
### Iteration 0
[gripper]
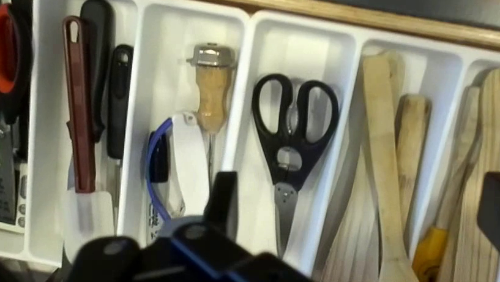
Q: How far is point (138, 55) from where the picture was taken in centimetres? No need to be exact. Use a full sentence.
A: The z-distance from the camera to point (138, 55) is 40 centimetres.

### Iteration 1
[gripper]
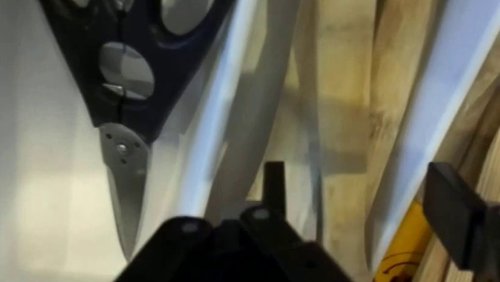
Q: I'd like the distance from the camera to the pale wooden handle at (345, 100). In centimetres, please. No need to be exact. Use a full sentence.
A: The z-distance from the camera to the pale wooden handle at (345, 100) is 18 centimetres.
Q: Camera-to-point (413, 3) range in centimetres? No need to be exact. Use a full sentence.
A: Point (413, 3) sits 18 centimetres from the camera.
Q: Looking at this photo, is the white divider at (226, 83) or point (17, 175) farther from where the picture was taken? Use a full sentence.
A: Measured from the camera, the farther of the white divider at (226, 83) and point (17, 175) is point (17, 175).
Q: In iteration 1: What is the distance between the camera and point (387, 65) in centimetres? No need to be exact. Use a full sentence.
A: Point (387, 65) sits 19 centimetres from the camera.

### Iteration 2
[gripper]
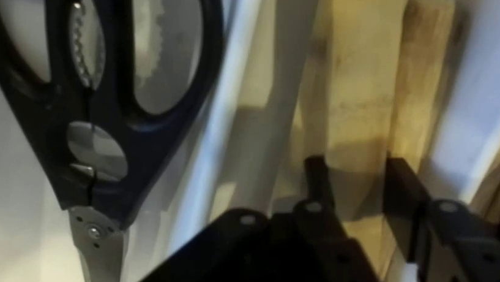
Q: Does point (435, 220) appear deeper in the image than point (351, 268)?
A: Yep
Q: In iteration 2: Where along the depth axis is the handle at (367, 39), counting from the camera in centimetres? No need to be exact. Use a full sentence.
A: The distance from the camera to the handle at (367, 39) comes out to 14 centimetres.

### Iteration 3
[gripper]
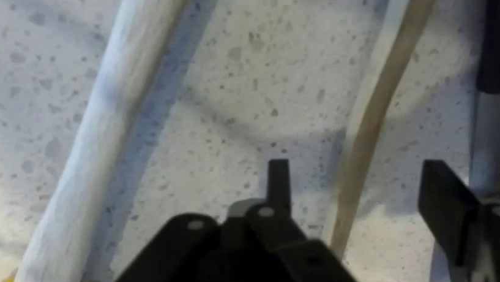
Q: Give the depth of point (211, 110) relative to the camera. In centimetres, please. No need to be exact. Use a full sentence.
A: The camera sees point (211, 110) at a depth of 19 centimetres.
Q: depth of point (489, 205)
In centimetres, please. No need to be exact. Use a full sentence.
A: In camera coordinates, point (489, 205) has a depth of 12 centimetres.
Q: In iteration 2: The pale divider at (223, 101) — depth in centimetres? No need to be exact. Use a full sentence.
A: The camera sees the pale divider at (223, 101) at a depth of 14 centimetres.
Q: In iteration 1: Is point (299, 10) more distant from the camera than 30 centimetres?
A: Nope
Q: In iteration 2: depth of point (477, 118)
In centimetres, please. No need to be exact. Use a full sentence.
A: The camera is separated from point (477, 118) by 15 centimetres.
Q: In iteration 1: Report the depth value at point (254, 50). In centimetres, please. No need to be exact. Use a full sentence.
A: The distance from the camera to point (254, 50) is 19 centimetres.
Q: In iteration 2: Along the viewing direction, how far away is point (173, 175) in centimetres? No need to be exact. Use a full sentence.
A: The depth of point (173, 175) is 18 centimetres.
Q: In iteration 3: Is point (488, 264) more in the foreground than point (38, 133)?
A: Yep
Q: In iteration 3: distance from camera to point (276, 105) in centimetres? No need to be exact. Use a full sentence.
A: The z-distance from the camera to point (276, 105) is 20 centimetres.
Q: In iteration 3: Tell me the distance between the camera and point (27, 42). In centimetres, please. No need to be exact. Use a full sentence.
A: Along the camera's viewing axis, point (27, 42) is 16 centimetres out.
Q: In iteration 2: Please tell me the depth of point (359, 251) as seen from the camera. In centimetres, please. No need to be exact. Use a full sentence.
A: The distance between the lens and point (359, 251) is 10 centimetres.
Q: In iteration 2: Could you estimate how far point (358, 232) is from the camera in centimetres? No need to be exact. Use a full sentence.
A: Looking through the camera, point (358, 232) is about 17 centimetres away.
